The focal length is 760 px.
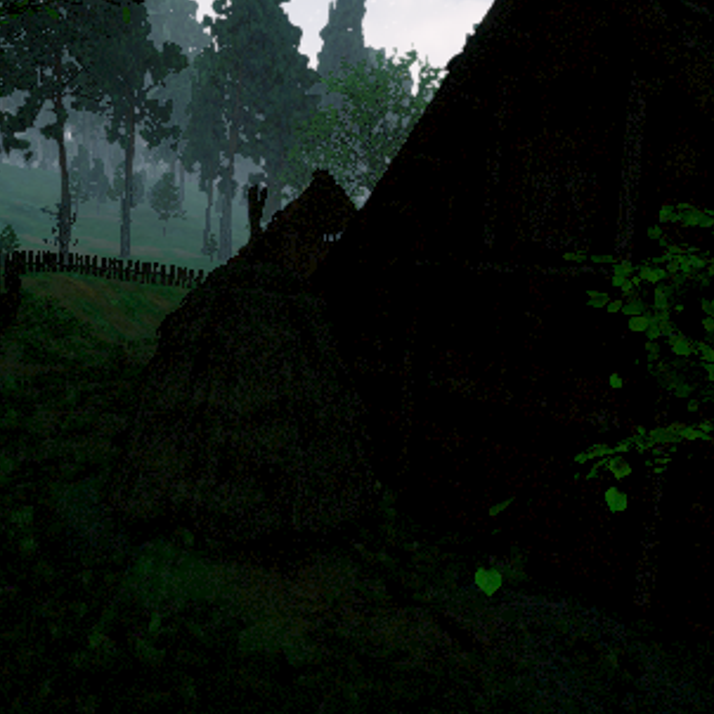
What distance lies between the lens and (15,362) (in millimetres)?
17816

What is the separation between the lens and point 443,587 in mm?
8409

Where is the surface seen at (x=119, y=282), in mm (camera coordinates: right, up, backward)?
(-14480, 4452, -45083)

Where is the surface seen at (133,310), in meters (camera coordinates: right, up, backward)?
(-12.98, 2.61, -43.01)

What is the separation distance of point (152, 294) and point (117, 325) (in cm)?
655

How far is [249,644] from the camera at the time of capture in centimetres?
698

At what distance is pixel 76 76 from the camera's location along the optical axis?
75.7 m

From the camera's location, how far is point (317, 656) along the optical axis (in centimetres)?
681

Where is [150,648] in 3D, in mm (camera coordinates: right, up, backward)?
(-1858, -2592, -6695)

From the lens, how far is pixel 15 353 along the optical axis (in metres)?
18.8

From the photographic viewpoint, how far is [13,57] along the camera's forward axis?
75380 mm

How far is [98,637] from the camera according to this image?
267 inches

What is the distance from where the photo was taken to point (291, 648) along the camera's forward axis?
6.93 metres
